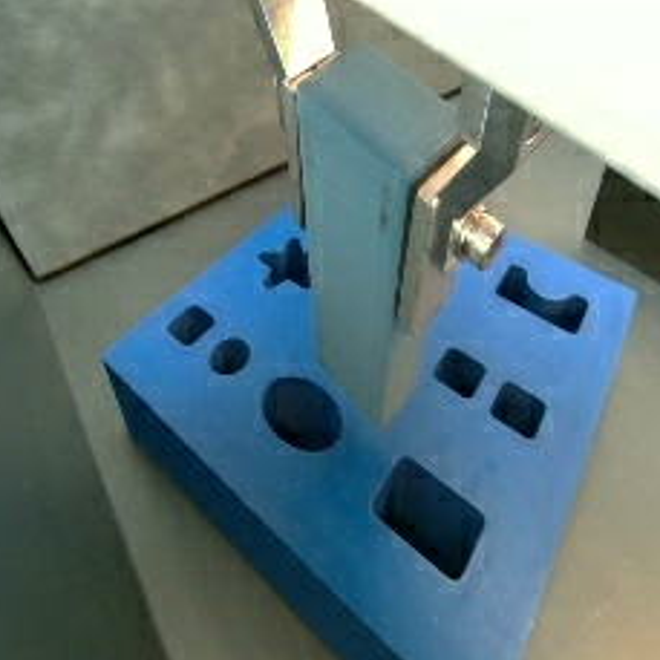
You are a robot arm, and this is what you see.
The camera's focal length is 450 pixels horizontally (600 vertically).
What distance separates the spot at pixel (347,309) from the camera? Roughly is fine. 16 cm
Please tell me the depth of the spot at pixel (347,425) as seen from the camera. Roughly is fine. 22 cm
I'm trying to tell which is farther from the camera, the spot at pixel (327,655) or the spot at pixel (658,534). the spot at pixel (658,534)
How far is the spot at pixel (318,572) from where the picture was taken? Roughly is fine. 18 cm
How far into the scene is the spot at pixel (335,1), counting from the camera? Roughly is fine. 52 cm
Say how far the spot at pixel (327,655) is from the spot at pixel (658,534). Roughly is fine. 18 cm
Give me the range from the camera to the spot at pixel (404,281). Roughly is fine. 13 cm
